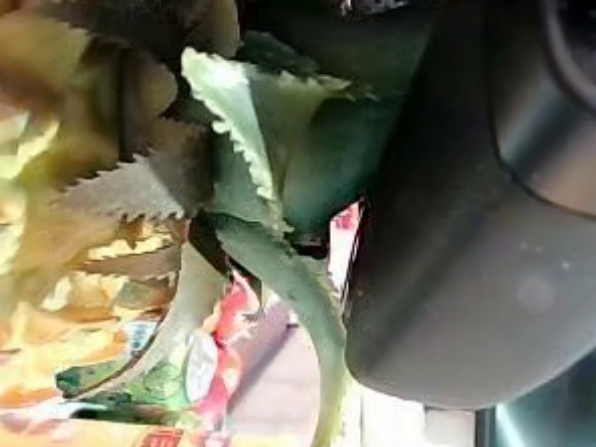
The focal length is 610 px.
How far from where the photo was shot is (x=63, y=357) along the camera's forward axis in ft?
0.31

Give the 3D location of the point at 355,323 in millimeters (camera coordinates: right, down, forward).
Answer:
(9, 14, 91)

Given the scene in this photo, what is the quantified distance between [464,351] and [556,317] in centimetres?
1.4

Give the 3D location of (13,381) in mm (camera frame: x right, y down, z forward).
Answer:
(-41, 23, 96)

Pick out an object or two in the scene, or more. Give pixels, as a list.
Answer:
- leaves [250,143]

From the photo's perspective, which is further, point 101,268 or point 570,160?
point 101,268

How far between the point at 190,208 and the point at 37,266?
0.072 feet

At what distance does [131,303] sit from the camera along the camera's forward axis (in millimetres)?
94

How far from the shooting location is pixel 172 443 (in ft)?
1.25

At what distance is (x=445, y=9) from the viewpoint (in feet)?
0.22

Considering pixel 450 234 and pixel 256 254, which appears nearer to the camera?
pixel 450 234

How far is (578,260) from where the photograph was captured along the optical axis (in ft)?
0.21

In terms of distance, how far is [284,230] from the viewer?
86mm

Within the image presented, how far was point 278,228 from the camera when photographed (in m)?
0.09

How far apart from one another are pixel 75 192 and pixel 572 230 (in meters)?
0.06

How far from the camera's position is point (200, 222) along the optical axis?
0.306 ft

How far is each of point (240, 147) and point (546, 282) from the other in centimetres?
3.9
